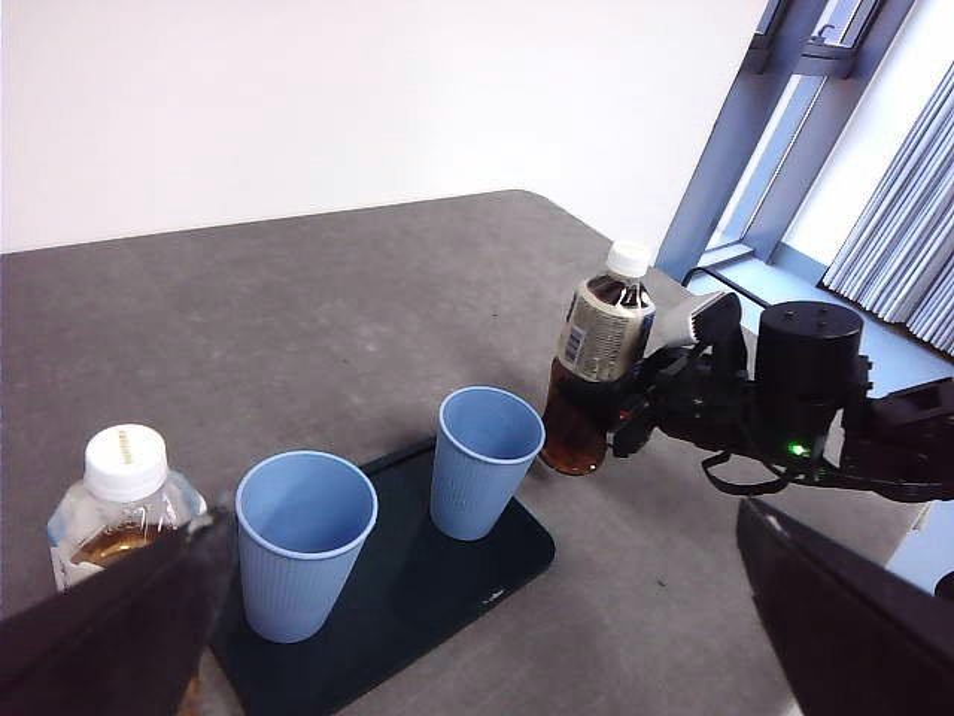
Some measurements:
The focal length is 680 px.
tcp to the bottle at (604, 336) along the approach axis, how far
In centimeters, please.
39.0 centimeters
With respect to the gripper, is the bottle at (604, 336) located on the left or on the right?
Right
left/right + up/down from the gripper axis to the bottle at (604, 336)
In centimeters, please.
Right 8.9 centimeters, then down 9.5 centimeters
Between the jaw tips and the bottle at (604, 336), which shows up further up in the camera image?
The bottle at (604, 336)
